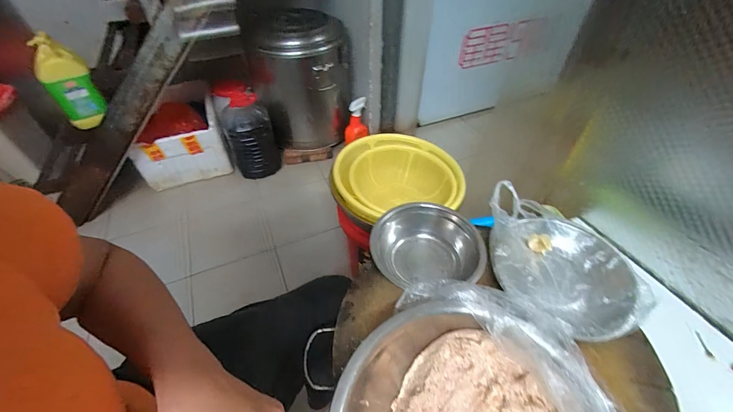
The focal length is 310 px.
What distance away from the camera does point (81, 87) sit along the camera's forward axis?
1.14 m

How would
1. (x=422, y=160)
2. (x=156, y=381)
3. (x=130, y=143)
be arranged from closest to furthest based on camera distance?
1. (x=156, y=381)
2. (x=422, y=160)
3. (x=130, y=143)

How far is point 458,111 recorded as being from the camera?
1839 millimetres

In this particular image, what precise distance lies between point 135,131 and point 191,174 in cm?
28.0

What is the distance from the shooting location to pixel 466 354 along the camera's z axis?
339 millimetres

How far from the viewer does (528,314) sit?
13.25 inches

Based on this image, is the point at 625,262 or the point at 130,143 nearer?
the point at 625,262

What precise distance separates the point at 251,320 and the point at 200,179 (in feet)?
4.06

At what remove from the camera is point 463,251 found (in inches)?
18.92

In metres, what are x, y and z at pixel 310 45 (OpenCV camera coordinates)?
(-0.236, -0.671, 1.301)

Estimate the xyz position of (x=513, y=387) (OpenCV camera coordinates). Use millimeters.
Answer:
(150, 185, 318)

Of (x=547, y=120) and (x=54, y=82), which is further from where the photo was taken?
(x=547, y=120)

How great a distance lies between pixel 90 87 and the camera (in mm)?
1157

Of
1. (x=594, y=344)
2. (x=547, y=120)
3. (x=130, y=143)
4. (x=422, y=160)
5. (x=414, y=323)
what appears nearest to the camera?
(x=414, y=323)

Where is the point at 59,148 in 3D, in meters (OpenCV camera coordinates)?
(-1.346, -0.250, 1.366)

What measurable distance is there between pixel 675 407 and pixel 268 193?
60.29 inches

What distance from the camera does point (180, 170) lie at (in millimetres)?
1463

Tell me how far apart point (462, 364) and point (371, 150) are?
665 millimetres

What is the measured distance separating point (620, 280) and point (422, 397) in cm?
33.7

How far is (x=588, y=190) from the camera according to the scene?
611 mm

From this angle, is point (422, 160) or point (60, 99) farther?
point (60, 99)

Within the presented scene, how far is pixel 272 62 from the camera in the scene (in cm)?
138.6

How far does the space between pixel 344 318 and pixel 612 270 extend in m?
0.40
